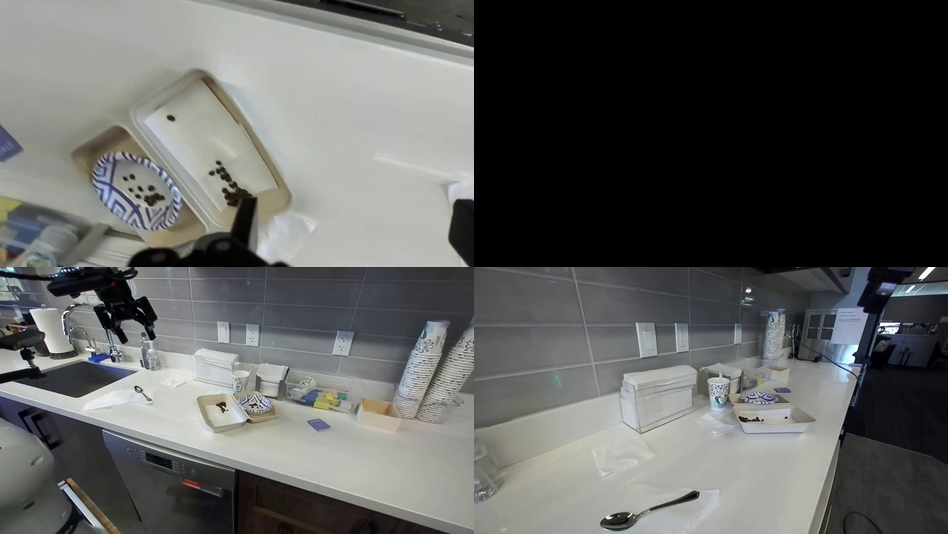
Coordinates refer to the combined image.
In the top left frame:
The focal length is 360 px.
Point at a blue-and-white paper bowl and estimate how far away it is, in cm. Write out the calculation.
Pixel: (121, 197)
Opposite edges: (96, 162), (177, 218)
Size in the image = √((177 - 96)² + (218 - 162)²) = 98 px
True size ≈ 14.5 cm
Distance from the camera = focal length × true size / size in the image = 360 × 14.5 / 98 = 53.3 cm
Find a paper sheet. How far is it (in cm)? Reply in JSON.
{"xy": [199, 124], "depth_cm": 52.1}
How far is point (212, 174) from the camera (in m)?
0.564
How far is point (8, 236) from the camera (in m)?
0.626
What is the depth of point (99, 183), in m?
0.552
